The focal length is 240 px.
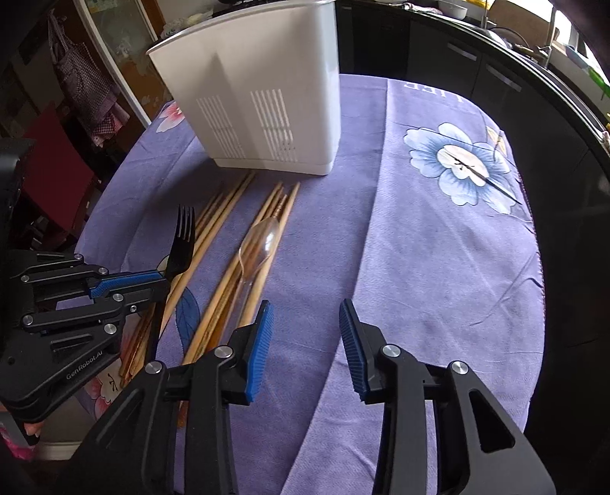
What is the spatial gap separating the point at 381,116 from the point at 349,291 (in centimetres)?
22.8

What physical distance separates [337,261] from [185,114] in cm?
19.6

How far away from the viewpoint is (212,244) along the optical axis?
8.18 inches

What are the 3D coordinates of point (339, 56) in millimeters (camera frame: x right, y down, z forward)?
(300, -1580, 1402)

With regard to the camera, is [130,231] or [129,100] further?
[129,100]

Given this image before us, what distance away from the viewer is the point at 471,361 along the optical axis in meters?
0.133

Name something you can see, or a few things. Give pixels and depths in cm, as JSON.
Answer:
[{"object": "spoon", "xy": [259, 243], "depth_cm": 19.5}, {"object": "purple flowered cloth", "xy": [438, 248], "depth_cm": 17.5}, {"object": "fork", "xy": [180, 248], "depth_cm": 16.5}]

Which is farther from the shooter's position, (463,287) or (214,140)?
(214,140)

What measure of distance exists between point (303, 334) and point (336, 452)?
0.321 ft

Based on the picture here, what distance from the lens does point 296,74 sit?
122mm

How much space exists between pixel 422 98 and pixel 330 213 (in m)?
0.264

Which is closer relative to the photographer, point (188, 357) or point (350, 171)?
point (188, 357)

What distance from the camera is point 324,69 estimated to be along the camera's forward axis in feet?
0.390

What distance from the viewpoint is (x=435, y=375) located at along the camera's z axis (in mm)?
65

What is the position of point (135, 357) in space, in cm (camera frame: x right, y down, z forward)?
(-16.2, 10.2, 16.6)

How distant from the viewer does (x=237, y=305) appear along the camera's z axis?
0.588 ft

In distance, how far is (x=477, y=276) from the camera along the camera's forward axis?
0.160 metres

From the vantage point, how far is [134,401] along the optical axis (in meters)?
0.046
